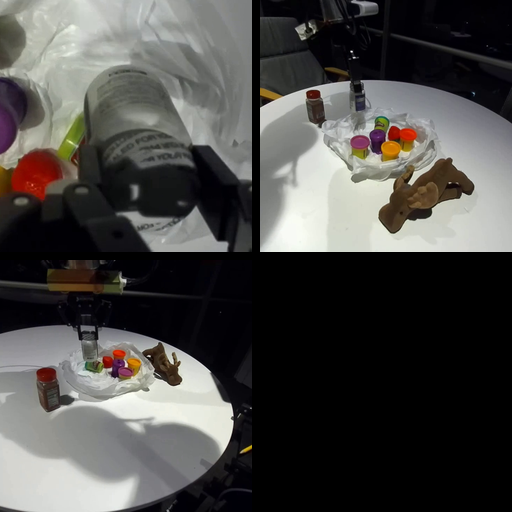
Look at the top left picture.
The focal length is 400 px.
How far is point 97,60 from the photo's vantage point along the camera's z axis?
0.305 metres

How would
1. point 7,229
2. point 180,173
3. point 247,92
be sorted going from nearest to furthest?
1. point 7,229
2. point 180,173
3. point 247,92

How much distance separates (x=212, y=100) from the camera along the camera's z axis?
0.975 ft

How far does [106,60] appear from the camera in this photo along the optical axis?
30.5cm

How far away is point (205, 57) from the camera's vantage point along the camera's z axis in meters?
0.280

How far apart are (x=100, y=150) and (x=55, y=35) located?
0.494ft

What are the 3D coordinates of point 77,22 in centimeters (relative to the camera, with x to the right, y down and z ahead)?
(-3.5, -7.5, 28.8)

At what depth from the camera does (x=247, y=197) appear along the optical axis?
0.129 meters

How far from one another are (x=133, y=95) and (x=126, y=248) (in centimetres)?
11.3

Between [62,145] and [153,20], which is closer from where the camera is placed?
[153,20]

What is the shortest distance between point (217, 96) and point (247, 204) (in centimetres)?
17.6

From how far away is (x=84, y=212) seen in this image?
0.113m

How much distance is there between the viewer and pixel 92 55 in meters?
0.303

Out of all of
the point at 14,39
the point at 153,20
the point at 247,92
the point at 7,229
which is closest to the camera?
the point at 7,229

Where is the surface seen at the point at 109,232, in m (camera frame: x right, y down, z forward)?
(-0.004, 0.026, 0.098)

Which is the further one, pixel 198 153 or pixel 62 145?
pixel 62 145

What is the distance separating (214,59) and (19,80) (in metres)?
0.147

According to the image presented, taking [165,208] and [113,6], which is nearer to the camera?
[165,208]

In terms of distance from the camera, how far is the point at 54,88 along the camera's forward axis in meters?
0.314

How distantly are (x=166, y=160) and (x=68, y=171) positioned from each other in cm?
19.8

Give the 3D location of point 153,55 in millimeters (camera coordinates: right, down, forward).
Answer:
(19, -49, 284)

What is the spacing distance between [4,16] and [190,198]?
200mm

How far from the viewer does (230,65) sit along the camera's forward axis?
28.8 cm
